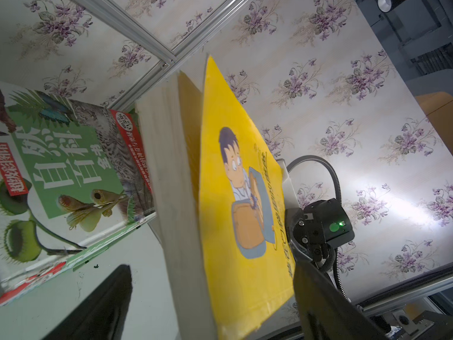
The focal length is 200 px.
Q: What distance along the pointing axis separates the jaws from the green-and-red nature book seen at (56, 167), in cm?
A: 11.6
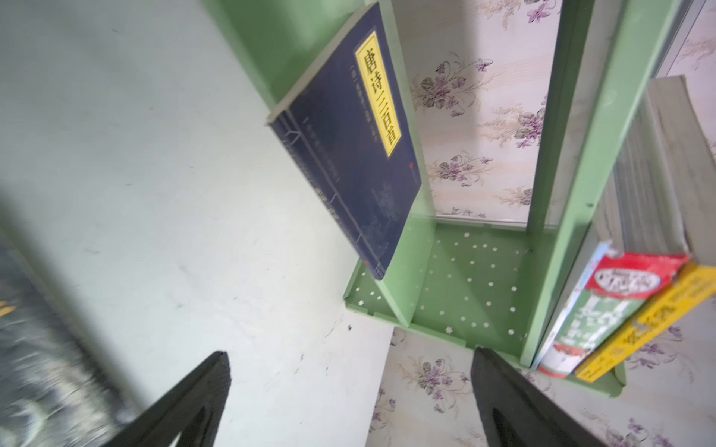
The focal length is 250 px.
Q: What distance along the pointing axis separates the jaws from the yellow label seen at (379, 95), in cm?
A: 17.7
